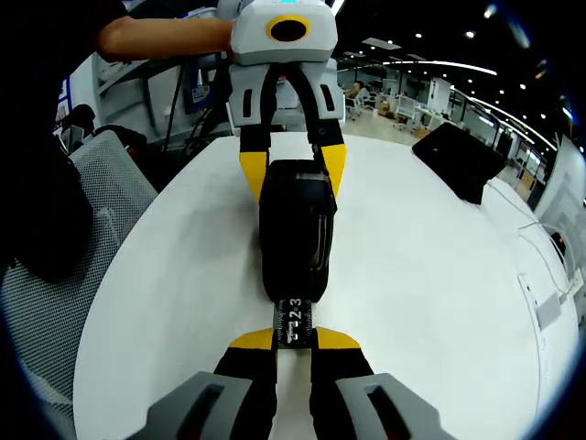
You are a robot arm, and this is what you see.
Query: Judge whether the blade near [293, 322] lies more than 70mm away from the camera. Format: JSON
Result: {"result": true}
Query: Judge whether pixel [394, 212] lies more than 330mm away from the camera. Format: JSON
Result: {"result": false}
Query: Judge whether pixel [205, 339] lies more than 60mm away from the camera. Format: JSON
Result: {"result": true}
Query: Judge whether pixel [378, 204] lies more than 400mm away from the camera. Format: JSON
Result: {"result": false}
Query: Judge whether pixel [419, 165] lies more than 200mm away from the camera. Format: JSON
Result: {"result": true}
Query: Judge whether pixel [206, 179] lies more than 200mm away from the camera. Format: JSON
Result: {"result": true}
